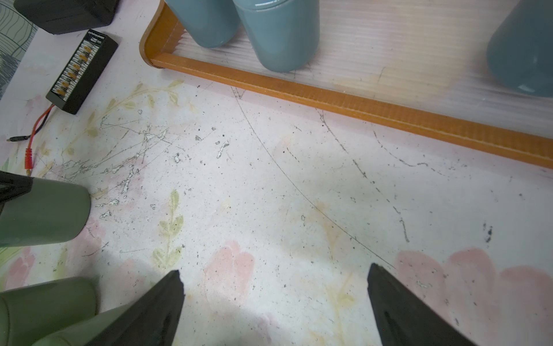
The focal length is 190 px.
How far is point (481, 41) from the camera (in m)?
0.186
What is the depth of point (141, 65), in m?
0.323
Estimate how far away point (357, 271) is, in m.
0.172
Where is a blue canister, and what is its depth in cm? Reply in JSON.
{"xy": [281, 23], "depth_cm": 16.3}
